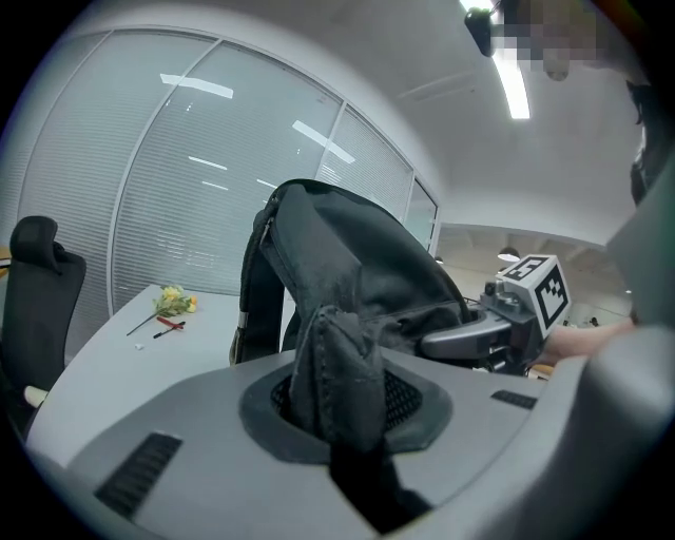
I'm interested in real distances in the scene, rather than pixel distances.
[request] I'm wondering how far the point at [290, 124] is from the point at [307, 145].
[reply] 174 mm.
[request] The point at [303, 146] — depth?
[reply] 878 mm.
[request] Distance between the point at [332, 368] and the point at [440, 223] please
[reply] 2752 mm.
[request] How far away does the point at [438, 164] sit from the point where this was shot?
[reply] 1911 mm.
[request] Is the point at [440, 223] less than 4000 mm out from the lens?
[reply] Yes.
[request] In the actual world, the point at [303, 146] is how far from the point at [438, 164]?
[reply] 2159 mm.
